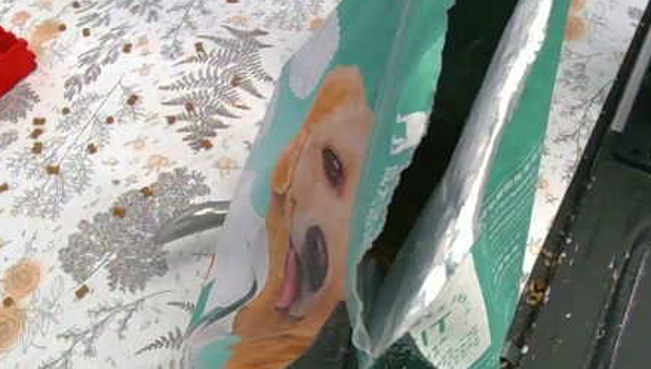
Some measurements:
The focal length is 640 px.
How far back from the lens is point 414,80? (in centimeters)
It's 10.0cm away.
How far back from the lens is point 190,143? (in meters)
Maybe 0.574m.
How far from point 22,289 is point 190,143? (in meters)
About 0.179m, straight-line.
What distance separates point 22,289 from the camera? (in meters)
I'd estimate 0.502m.
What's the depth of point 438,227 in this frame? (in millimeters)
It's roughly 97mm from the lens.
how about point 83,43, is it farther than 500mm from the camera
yes
